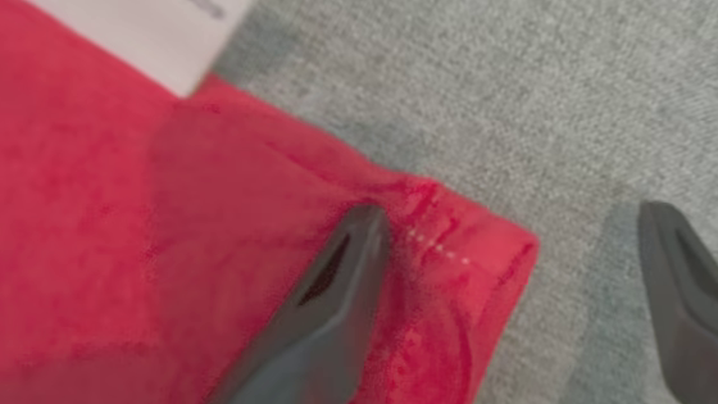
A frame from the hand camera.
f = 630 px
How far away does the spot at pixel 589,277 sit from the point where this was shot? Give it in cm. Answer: 10.4
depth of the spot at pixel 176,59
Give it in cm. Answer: 8.4
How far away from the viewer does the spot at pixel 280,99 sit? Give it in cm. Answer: 9.6
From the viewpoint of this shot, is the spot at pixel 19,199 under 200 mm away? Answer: Yes
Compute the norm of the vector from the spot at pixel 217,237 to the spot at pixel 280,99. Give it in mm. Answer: 21
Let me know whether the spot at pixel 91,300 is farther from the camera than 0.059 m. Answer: Yes
